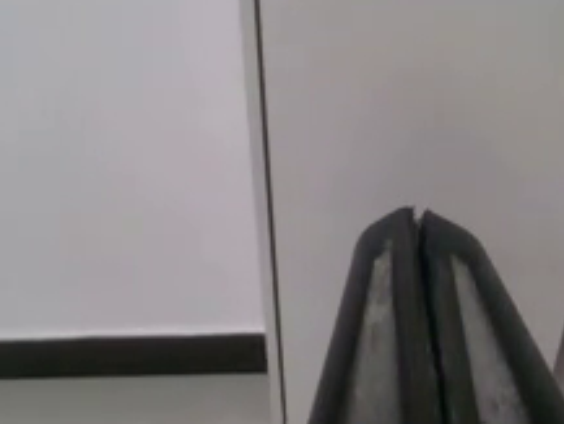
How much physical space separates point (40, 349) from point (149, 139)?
35.5 centimetres

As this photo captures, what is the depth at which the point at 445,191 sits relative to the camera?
0.607 m

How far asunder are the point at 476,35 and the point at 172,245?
55.6 centimetres

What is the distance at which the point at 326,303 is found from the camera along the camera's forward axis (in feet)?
2.191

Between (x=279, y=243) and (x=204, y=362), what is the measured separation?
531 millimetres

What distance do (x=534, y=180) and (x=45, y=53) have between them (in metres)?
0.495

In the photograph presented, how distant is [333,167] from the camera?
59.1cm

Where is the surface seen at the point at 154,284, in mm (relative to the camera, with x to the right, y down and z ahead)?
(-153, 90, 1044)

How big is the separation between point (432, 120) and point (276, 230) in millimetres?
137

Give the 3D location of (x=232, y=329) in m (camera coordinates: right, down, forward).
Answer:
(-0.062, 0.151, 1.093)

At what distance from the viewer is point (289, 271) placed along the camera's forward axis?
0.649m

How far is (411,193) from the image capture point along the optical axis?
605mm

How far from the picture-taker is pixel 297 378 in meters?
0.724

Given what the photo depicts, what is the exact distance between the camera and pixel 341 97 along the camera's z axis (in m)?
0.556

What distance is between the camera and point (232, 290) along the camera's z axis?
1.053 metres

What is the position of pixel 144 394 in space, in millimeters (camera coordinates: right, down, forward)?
(-179, 239, 1115)

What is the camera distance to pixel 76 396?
1116 millimetres
